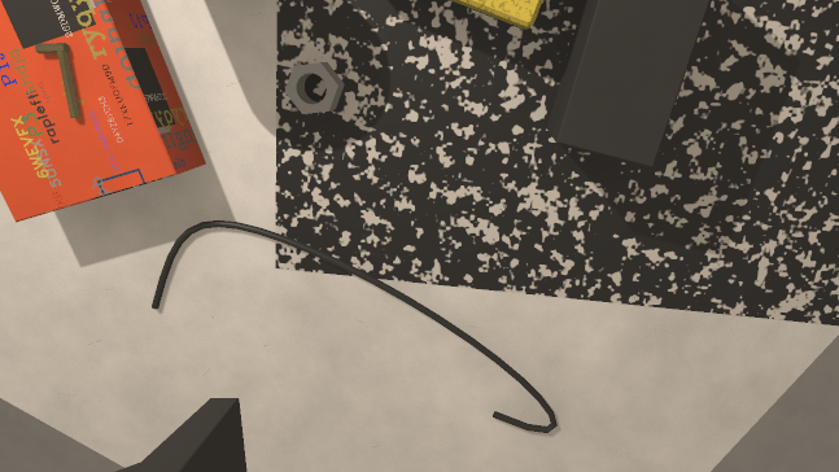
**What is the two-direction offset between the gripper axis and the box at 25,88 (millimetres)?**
left by 246 millimeters; up by 60 millimeters

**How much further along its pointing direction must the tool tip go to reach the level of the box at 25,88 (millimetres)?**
211 millimeters

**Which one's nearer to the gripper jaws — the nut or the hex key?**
the nut

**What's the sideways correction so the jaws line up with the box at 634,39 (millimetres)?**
right by 56 millimeters

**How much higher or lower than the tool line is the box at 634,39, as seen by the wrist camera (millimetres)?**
up by 81 millimeters

